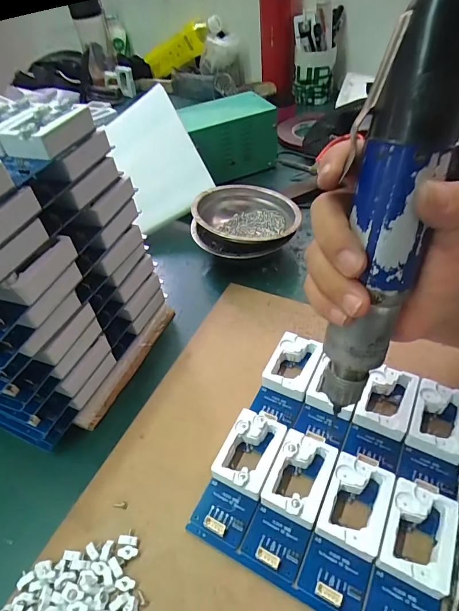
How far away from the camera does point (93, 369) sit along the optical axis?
0.341 metres

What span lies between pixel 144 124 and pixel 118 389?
0.363 meters

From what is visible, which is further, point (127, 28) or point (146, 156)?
point (127, 28)

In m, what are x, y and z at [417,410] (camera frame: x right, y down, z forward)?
(0.151, 0.084, 0.302)

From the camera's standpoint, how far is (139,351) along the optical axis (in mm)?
384

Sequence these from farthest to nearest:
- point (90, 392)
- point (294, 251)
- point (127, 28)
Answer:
point (127, 28)
point (294, 251)
point (90, 392)

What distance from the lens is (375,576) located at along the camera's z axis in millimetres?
243

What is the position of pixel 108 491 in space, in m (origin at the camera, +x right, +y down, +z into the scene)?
(-0.096, 0.147, 0.298)

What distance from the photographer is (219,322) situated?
1.340 feet

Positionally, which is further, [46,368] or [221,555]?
[46,368]

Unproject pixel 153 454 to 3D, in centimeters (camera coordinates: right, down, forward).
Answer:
(-6.3, 12.4, 31.5)

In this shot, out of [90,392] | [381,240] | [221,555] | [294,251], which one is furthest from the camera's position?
[294,251]

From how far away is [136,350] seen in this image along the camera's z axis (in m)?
0.384

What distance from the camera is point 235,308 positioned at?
1.377ft

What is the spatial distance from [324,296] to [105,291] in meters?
0.217

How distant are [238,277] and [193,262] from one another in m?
0.063

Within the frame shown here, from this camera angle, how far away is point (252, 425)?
1.004 feet

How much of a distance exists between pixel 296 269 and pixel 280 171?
0.732 ft

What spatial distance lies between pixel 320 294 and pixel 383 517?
0.165 m

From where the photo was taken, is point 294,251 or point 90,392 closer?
point 90,392

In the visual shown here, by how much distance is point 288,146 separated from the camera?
626mm

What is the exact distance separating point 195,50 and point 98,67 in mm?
255

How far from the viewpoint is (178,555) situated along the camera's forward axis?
10.36 inches
